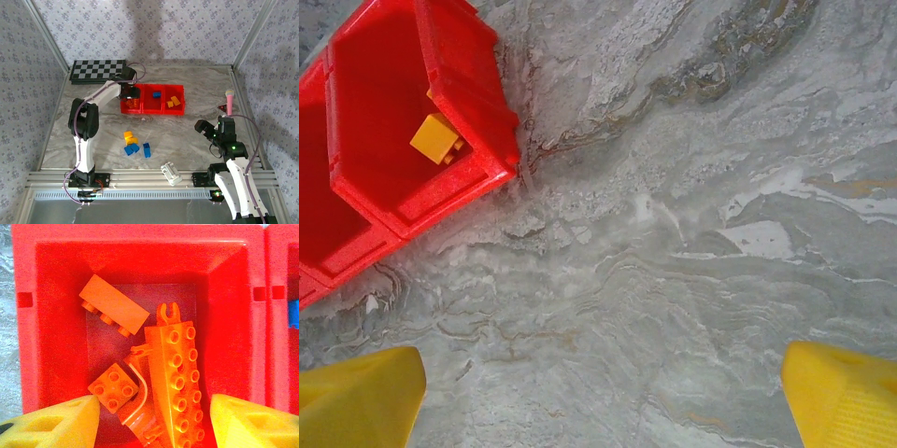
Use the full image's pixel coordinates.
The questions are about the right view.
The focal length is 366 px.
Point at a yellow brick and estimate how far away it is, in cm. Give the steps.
Position in the image: (436, 138)
Opposite edges: (420, 126), (452, 150)
Apparent span = sqrt((452 - 420)**2 + (150 - 126)**2) = 40 px
Actual span ~ 3.1 cm
Distance = focal length * actual span / apparent span = 366 * 3.1 / 40 = 28.4 cm
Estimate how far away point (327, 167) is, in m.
0.38
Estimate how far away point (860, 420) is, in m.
0.07
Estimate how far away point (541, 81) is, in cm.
28.5
